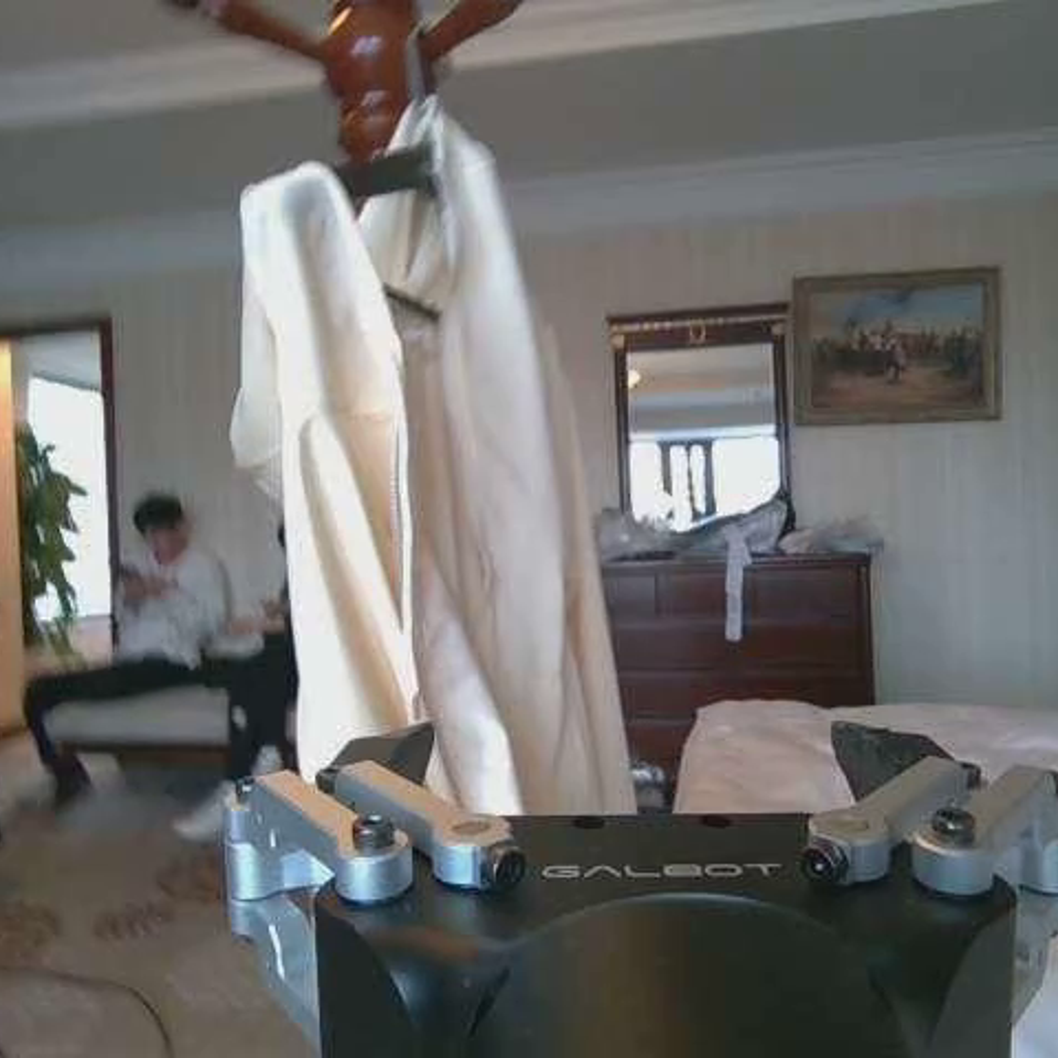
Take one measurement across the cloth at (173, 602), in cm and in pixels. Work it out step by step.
Physical size ≈ 42.6 cm
Edges: (173, 563), (173, 660)
Apparent size = 660 - 563 = 97 px
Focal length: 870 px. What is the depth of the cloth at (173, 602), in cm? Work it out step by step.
Distance = focal length · physical size / apparent size = 870 · 42.6 / 97 = 382.1 cm
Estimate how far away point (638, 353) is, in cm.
365.6
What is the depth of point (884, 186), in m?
3.54
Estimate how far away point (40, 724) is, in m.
3.34
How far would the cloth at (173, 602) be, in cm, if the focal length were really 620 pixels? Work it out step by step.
Distance = focal length · physical size / apparent size = 620 · 42.6 / 97 = 272.3 cm
